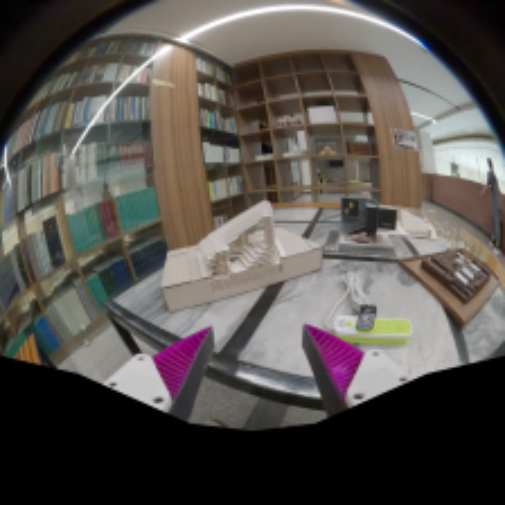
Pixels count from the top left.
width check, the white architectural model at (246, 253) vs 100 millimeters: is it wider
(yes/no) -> yes
